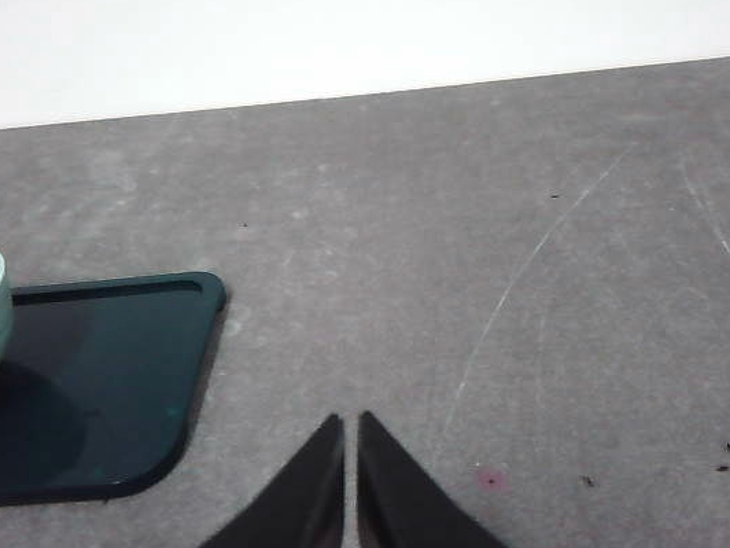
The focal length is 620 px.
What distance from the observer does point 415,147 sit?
0.55 meters

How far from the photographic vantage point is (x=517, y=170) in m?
0.49

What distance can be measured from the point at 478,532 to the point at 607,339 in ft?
0.84

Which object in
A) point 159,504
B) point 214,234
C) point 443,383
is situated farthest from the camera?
point 214,234

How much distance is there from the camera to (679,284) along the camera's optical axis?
349 millimetres

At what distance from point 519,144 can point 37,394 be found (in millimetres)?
409

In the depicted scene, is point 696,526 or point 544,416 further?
point 544,416

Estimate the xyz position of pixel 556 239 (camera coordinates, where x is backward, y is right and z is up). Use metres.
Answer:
(-0.399, 0.122, 0.022)

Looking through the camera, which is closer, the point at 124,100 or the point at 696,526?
the point at 696,526

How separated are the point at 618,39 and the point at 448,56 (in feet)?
0.58

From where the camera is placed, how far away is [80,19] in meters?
0.64

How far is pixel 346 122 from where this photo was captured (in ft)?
2.02

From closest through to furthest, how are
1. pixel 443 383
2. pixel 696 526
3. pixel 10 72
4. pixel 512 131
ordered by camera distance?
pixel 696 526, pixel 443 383, pixel 512 131, pixel 10 72

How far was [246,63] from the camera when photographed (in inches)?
26.20

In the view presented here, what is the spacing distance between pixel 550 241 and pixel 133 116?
500mm

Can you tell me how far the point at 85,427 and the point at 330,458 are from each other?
0.23 metres

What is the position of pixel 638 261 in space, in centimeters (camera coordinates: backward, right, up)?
(-37.0, 16.1, 0.7)

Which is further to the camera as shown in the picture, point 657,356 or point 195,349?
point 195,349

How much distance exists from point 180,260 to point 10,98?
0.41 meters

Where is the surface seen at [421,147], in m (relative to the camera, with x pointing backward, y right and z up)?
(-0.548, 0.050, 0.111)

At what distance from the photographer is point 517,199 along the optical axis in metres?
0.45

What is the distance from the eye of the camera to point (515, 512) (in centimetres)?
23.5

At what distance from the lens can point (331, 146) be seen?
565 millimetres
